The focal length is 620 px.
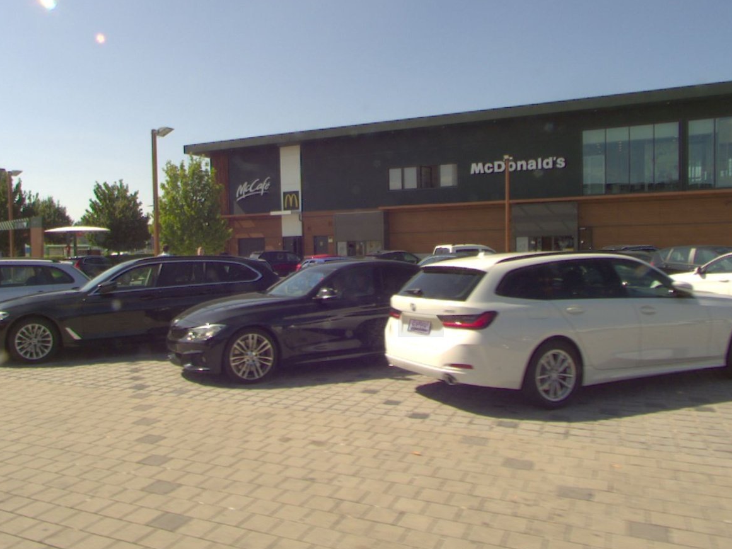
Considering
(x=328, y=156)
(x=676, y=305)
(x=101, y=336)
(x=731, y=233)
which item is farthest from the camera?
(x=328, y=156)

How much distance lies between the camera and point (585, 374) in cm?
615

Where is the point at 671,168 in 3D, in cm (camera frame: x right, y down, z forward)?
(1800, -605, 3859)

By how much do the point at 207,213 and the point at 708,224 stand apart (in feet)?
90.0

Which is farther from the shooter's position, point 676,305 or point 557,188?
point 557,188

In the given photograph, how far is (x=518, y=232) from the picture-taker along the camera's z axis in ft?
124

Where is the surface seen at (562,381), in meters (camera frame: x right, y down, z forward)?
(1.86, 0.98, 6.15)

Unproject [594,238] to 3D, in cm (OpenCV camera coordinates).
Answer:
(1317, -203, 3748)

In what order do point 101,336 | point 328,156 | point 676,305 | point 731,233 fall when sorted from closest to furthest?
point 676,305 → point 101,336 → point 731,233 → point 328,156

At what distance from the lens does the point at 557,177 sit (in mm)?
38053

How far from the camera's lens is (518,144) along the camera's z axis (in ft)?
127

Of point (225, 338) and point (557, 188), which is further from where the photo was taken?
point (557, 188)

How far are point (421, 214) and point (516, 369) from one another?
35720mm

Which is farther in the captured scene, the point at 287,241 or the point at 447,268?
the point at 287,241

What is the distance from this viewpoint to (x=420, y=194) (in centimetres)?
4110

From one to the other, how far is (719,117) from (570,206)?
853 cm

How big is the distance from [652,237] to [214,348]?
3442 centimetres

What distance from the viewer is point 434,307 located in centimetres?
606

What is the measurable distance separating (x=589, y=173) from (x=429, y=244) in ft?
33.8

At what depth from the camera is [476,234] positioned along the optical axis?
3994 cm

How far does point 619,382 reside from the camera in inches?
256

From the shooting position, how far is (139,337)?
9.22 metres

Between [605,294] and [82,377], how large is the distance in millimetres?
6170
